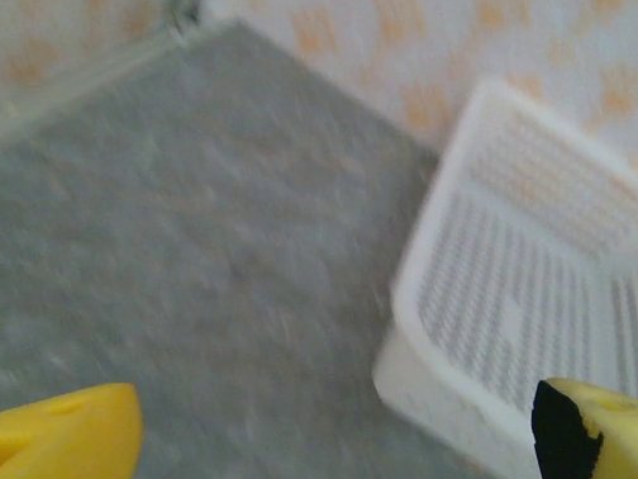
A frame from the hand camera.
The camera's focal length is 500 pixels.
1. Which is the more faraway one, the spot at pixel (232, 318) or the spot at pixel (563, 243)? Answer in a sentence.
Comparing how far the spot at pixel (232, 318) and the spot at pixel (563, 243) are from the camera, the farther is the spot at pixel (563, 243).
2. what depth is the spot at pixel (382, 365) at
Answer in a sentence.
The spot at pixel (382, 365) appears at a camera distance of 304 millimetres.
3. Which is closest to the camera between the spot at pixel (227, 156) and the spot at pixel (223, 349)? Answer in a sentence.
Of the spot at pixel (227, 156) and the spot at pixel (223, 349), the lower depth value goes to the spot at pixel (223, 349).
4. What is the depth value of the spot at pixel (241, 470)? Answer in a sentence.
The camera is separated from the spot at pixel (241, 470) by 272 millimetres.
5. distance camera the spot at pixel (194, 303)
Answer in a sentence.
In camera coordinates, the spot at pixel (194, 303) has a depth of 318 millimetres.
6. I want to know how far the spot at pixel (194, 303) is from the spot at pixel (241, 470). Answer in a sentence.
The spot at pixel (241, 470) lies at a distance from the spot at pixel (194, 303) of about 103 millimetres.
